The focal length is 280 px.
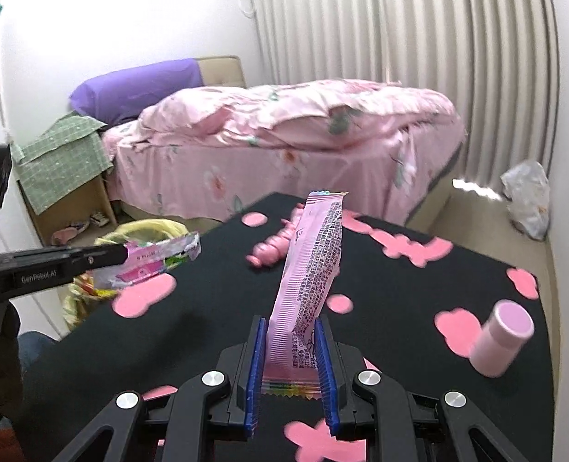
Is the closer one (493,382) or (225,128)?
(493,382)

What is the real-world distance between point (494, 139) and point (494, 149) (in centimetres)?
8.2

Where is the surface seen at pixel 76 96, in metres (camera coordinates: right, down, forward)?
(-1.511, -1.019, 1.492)

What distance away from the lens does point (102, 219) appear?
1.801 meters

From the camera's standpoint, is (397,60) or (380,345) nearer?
(380,345)

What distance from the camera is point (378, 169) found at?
1.901 ft

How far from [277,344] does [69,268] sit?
0.481ft

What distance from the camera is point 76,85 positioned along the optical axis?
149.5 cm

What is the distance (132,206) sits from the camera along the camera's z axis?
1594 mm

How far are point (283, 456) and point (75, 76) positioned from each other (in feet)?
7.999

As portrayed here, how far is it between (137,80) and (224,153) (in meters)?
1.674

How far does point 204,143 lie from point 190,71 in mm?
1734

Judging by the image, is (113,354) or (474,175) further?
(474,175)

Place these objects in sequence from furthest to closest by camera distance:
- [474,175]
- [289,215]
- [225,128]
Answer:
[474,175] > [225,128] > [289,215]

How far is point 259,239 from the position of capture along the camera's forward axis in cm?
43.4

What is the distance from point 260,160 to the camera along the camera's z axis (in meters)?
0.696

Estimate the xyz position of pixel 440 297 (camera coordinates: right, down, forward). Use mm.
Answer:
(200, 82, 319)

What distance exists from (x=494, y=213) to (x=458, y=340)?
5.689 feet

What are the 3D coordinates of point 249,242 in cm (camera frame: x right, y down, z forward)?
(-5.3, 1.7, 42.9)

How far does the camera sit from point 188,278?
35.6cm

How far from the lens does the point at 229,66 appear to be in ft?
7.848

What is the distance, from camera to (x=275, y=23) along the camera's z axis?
232.5cm

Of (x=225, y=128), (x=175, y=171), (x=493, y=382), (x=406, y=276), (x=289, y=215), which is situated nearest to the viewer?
(x=493, y=382)
